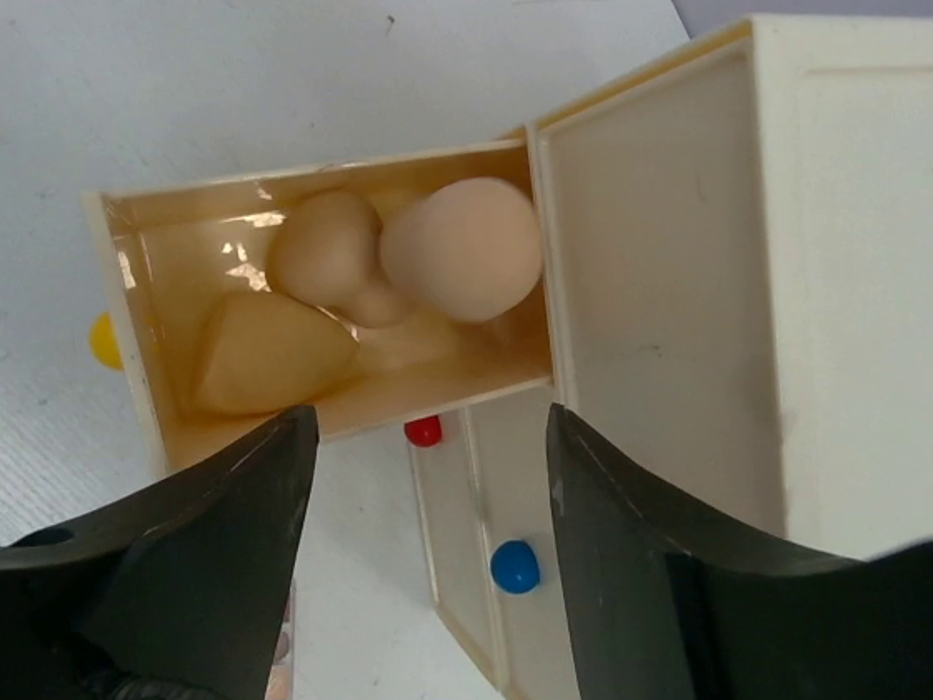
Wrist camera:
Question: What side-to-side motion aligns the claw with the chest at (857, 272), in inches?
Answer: Right by 3.4 inches.

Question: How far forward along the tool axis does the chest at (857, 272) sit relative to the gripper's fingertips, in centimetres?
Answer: 1.1 centimetres.

